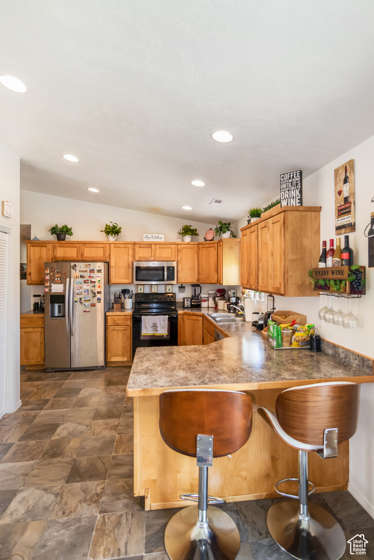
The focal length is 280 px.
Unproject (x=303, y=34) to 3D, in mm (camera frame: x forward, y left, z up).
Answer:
(1052, -445, 941)

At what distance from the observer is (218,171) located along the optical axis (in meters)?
2.61

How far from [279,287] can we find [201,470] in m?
1.48

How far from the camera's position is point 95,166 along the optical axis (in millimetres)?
3098

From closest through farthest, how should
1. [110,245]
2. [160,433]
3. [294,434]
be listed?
[294,434] < [160,433] < [110,245]

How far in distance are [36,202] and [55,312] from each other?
208 centimetres

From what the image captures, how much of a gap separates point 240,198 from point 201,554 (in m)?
3.18

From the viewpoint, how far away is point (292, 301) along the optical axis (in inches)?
110

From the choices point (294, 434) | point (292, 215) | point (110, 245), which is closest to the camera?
point (294, 434)

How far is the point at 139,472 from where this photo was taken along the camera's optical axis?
1.78m

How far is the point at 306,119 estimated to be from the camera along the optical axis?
5.18ft

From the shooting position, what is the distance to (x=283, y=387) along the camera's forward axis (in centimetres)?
164

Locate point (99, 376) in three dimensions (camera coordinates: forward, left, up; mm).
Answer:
(4133, 1313, -1451)

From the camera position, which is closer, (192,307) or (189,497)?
(189,497)

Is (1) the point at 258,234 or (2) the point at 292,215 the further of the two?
(1) the point at 258,234

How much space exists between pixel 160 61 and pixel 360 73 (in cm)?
91

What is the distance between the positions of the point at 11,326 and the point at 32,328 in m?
1.41

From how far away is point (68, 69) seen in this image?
5.11 ft

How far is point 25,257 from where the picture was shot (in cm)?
484

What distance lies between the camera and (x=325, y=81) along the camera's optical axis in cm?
126

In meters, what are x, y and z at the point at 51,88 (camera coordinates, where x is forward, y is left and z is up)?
(1.78, 0.88, 1.24)

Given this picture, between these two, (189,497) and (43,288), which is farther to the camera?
(43,288)

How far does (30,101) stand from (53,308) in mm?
3019
